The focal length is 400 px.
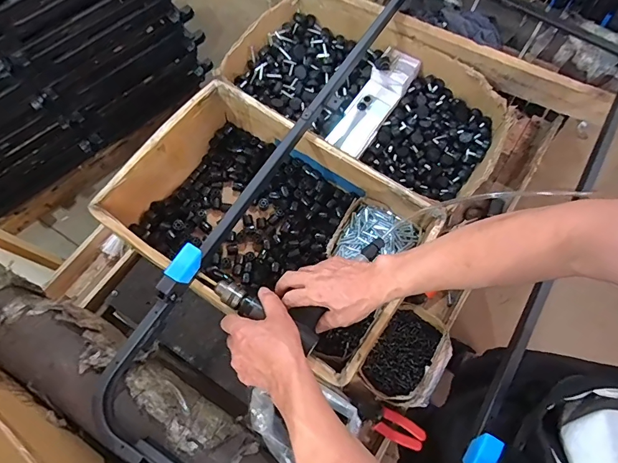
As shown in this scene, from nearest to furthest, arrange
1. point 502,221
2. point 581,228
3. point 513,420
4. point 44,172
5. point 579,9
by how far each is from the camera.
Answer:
point 581,228, point 502,221, point 513,420, point 579,9, point 44,172

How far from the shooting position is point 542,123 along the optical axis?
3.293 feet

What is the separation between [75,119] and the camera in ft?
4.440

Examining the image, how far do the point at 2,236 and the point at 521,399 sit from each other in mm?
1323

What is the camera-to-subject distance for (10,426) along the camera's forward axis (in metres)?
0.502

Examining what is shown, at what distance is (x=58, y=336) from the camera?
2.041 feet

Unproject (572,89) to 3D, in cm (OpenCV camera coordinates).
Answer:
(54.1, -29.0, 78.1)

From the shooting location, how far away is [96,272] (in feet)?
2.891

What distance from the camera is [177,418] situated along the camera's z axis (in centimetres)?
57.5

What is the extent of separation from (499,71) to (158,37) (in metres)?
1.151

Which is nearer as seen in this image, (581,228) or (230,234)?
(581,228)

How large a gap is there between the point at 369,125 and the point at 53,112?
1.038 m

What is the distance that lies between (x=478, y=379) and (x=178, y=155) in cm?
88.5

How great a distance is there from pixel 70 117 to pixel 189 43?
19.08 inches

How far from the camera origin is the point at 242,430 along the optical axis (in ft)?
1.951

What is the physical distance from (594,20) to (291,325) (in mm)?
887

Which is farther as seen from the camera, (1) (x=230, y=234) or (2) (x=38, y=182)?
(2) (x=38, y=182)

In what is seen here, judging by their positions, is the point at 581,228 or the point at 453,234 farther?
the point at 453,234

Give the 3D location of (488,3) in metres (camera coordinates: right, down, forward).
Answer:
(0.379, -0.480, 0.814)

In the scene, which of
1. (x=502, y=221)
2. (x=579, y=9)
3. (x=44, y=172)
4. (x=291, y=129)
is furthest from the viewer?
(x=44, y=172)

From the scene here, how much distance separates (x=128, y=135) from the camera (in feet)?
5.251

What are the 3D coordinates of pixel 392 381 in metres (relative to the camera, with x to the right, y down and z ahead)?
(0.155, 0.276, 0.723)

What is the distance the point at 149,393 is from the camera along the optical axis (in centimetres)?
58.0
